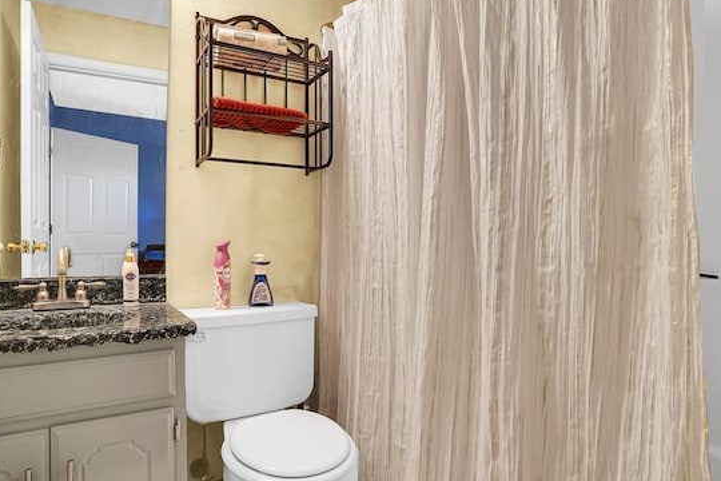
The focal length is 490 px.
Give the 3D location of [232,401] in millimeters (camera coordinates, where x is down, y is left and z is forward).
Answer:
(547, 432, 1663)

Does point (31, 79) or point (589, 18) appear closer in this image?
point (589, 18)

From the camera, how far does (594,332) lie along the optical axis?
0.98 metres

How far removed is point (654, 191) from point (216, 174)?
59.8 inches

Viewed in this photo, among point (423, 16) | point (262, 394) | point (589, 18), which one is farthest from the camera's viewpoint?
point (262, 394)

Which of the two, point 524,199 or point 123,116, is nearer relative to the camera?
point 524,199

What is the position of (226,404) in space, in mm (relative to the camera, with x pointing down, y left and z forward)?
(553, 452, 1651)

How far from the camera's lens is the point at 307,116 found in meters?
1.95

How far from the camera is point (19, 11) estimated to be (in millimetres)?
1663

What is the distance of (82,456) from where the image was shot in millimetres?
1210

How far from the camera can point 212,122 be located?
185 centimetres

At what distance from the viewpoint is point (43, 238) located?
1676mm

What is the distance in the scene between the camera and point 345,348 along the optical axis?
1886mm

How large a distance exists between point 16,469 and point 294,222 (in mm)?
1233

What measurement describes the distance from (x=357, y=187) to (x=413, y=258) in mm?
466

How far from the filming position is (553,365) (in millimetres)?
1058

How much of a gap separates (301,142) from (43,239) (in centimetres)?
101

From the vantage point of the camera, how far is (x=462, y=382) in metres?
1.29

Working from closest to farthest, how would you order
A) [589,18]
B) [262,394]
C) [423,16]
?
[589,18] → [423,16] → [262,394]

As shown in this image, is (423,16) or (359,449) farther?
(359,449)

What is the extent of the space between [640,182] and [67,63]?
1804 millimetres

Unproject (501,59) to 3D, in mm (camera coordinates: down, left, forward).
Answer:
(-424, -331, 1157)

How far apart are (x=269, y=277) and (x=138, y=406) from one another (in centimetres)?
83
